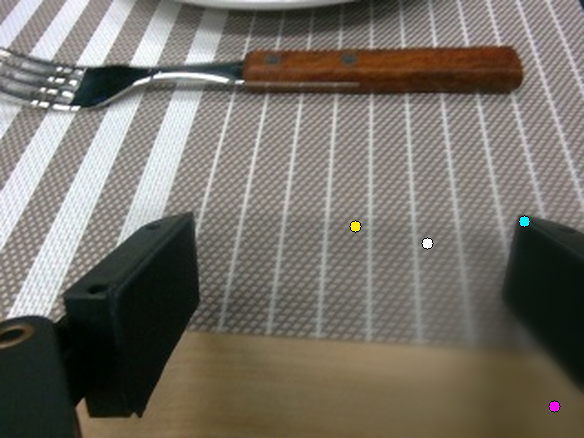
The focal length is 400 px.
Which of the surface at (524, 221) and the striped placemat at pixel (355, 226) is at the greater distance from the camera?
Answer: the striped placemat at pixel (355, 226)
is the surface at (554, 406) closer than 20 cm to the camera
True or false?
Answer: true
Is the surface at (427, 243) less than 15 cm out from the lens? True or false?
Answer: true
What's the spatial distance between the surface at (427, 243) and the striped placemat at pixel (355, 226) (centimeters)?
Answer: approximately 2.1 cm
